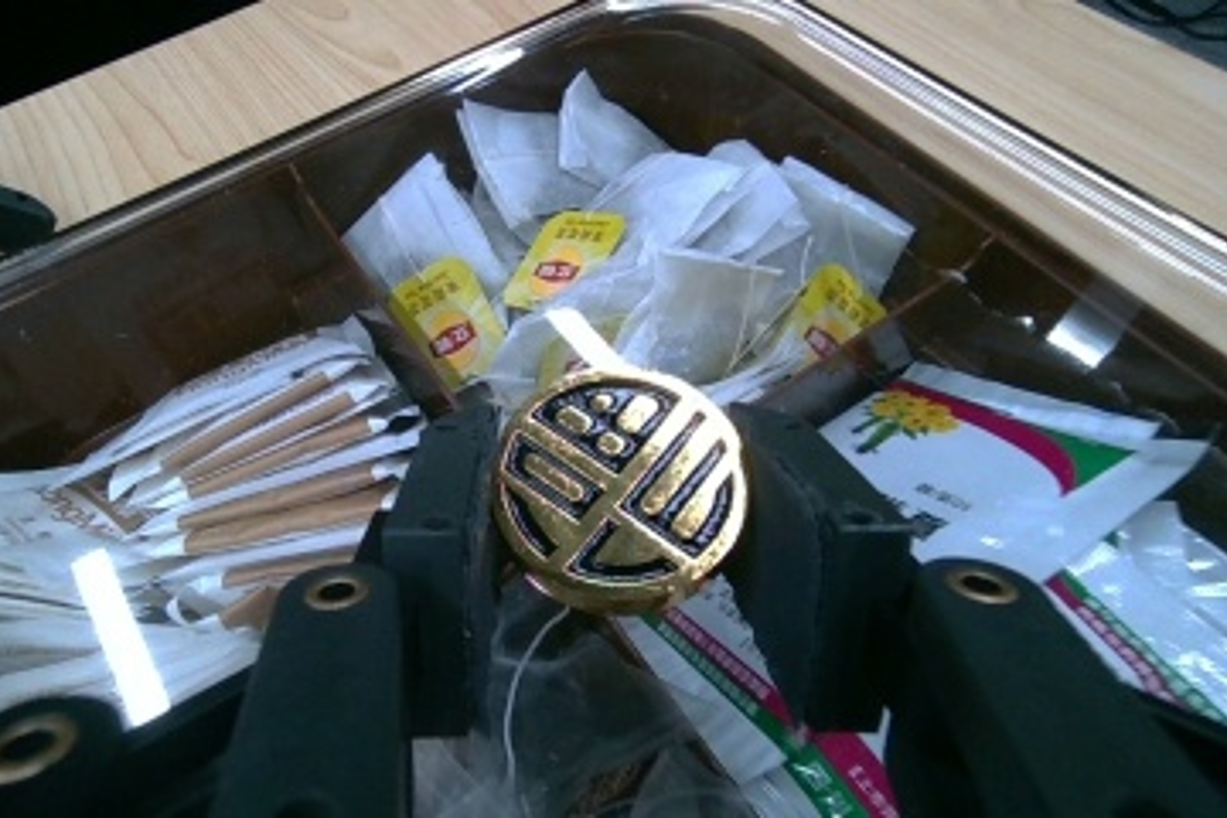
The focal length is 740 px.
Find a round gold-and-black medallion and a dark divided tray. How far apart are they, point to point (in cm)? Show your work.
Round gold-and-black medallion: pixel (618, 492), depth ≈ 8.9 cm
Dark divided tray: pixel (32, 291), depth ≈ 18.0 cm
Offset in the image plane ≈ 14.0 cm
Depth offset = 18.0 - 8.9 = 9.1 cm
Straight-line distance = √(offset in the image plane² + depth offset²) = √(14.0² + 9.1²) = 16.7 cm
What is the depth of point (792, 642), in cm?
7.8
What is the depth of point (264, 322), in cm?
22.2
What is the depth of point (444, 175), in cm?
20.6
